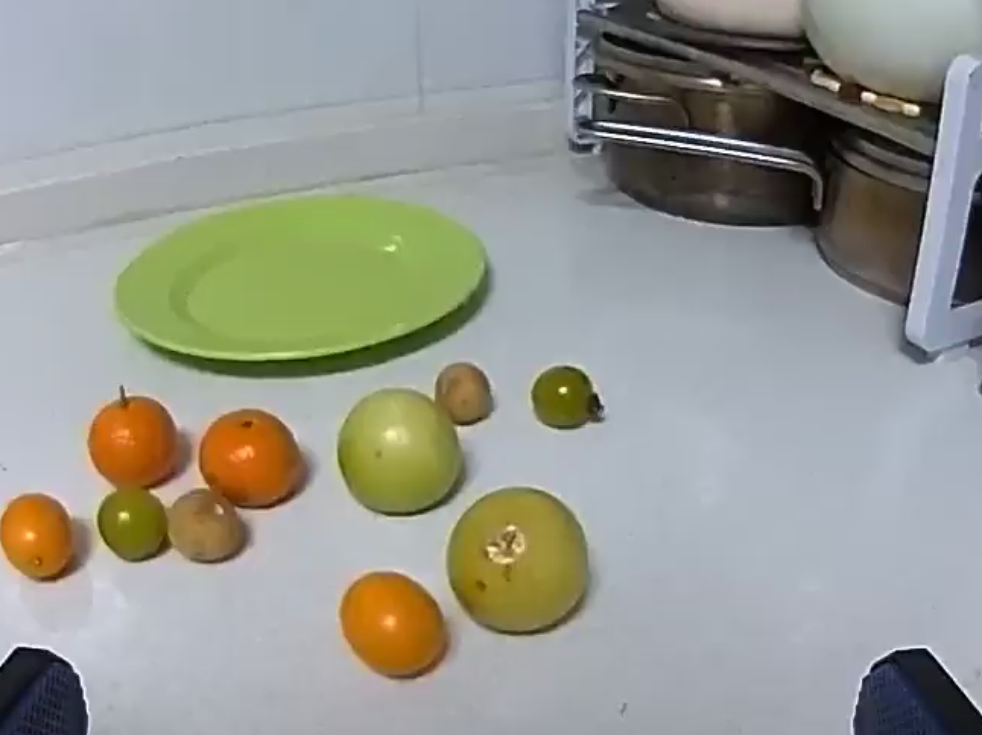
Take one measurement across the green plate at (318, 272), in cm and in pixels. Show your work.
Real size ~ 21.7 cm
Edge pixels: (116, 298), (486, 259)
Apparent size = sqrt((486 - 116)**2 + (298 - 259)**2) = 372 px
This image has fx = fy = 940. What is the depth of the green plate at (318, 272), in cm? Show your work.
Distance from the camera = focal length * real size / apparent size = 940 * 21.7 / 372 = 54.8 cm
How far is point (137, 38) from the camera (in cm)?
62.2
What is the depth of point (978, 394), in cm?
44.4
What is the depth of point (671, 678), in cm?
29.8
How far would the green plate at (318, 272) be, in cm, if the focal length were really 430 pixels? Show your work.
Distance from the camera = focal length * real size / apparent size = 430 * 21.7 / 372 = 25.1 cm
